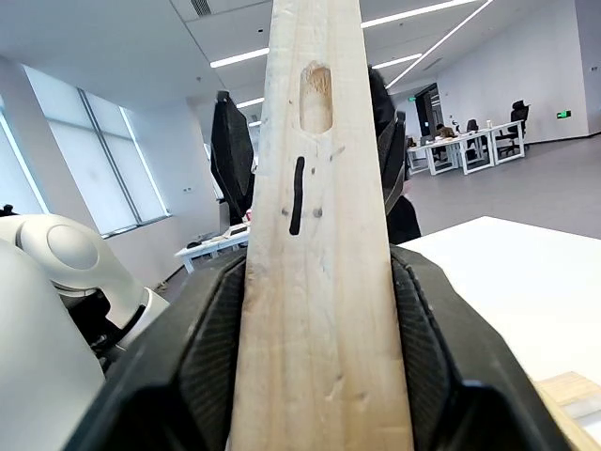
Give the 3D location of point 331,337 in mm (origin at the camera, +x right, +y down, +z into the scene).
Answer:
(4, 25, 70)

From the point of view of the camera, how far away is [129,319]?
26.6cm

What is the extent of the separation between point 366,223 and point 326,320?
0.098 ft

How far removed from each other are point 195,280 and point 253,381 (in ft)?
0.09

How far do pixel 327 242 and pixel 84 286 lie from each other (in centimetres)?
25.0

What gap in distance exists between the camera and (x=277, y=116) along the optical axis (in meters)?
0.10

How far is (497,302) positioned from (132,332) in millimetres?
510

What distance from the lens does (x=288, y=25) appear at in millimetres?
118

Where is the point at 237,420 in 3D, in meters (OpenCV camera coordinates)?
(-0.018, 0.042, 0.065)

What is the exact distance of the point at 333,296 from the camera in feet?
0.24

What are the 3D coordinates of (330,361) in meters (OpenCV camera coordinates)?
(0.004, 0.029, 0.068)

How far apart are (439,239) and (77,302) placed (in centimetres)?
79.7

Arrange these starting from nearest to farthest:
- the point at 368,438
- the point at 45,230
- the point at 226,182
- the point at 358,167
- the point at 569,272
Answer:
1. the point at 368,438
2. the point at 358,167
3. the point at 226,182
4. the point at 45,230
5. the point at 569,272

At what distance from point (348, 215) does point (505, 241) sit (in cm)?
73.0

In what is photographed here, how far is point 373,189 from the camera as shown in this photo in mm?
88

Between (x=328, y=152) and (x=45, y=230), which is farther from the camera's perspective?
(x=45, y=230)

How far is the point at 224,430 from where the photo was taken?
0.07 meters

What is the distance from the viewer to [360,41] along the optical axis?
0.379 feet

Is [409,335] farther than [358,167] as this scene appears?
No

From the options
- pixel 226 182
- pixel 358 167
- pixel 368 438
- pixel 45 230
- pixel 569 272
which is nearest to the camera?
pixel 368 438

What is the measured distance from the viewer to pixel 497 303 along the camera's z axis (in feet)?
1.52

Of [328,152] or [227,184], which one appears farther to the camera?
[227,184]

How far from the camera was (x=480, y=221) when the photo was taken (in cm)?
83.7
